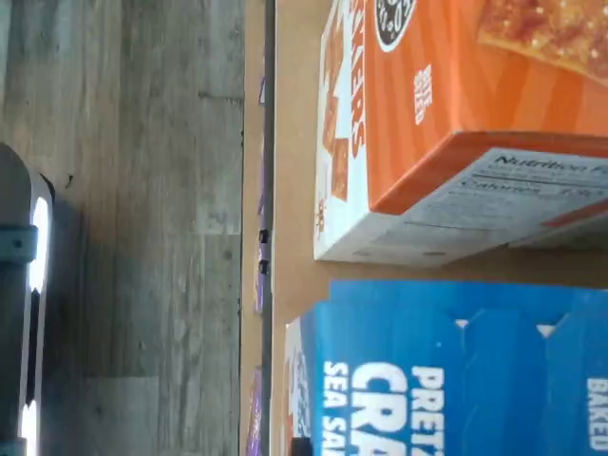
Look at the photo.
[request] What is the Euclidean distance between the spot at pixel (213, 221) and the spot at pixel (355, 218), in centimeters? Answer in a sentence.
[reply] The direct distance between the spot at pixel (213, 221) and the spot at pixel (355, 218) works out to 84.8 cm.
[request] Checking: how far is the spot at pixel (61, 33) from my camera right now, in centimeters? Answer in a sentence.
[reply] Measured from the camera, the spot at pixel (61, 33) is 106.8 cm away.
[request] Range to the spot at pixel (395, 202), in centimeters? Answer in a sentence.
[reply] From where the picture was taken, the spot at pixel (395, 202) is about 18.7 cm away.
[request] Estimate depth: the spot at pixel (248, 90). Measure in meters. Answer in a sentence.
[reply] The camera sees the spot at pixel (248, 90) at a depth of 1.044 m.
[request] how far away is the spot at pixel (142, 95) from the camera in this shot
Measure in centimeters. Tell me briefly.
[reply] The spot at pixel (142, 95) sits 107.0 cm from the camera.
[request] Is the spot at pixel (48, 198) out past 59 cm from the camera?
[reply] Yes
